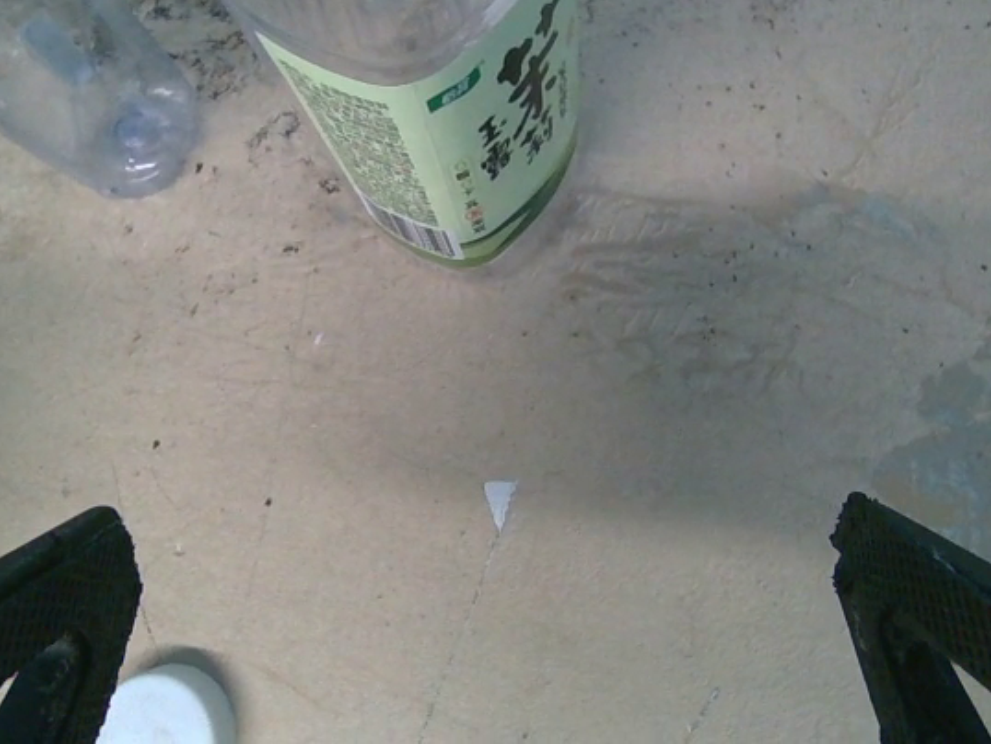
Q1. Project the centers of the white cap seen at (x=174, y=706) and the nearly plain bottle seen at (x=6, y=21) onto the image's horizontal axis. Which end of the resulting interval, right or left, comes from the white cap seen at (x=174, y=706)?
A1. right

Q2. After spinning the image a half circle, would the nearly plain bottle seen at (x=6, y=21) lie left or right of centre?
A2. right

